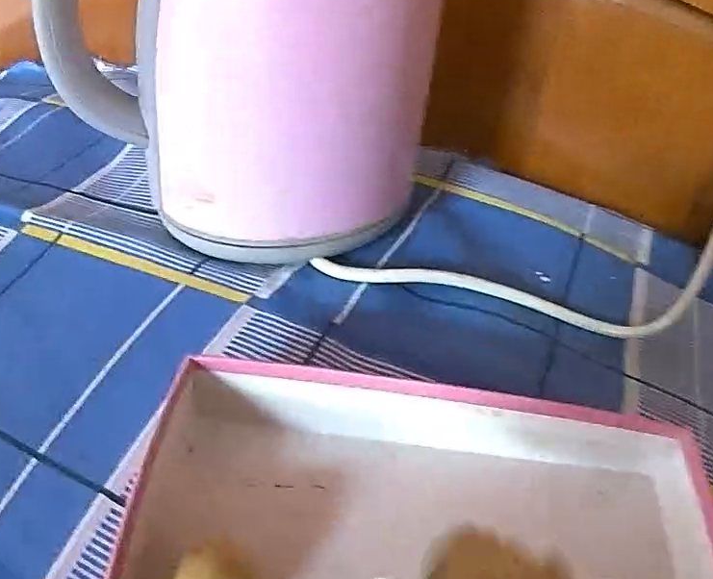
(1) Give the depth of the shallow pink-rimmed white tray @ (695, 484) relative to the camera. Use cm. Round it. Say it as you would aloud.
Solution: Seventeen centimetres
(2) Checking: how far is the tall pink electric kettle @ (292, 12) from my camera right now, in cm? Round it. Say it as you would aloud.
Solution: Twenty-two centimetres
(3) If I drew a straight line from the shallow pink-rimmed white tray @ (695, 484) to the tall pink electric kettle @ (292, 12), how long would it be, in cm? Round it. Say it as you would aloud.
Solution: Twenty-four centimetres
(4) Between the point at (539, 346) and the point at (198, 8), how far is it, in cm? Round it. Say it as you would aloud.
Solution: Twenty-one centimetres
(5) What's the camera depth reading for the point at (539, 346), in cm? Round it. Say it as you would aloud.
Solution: Twenty-six centimetres
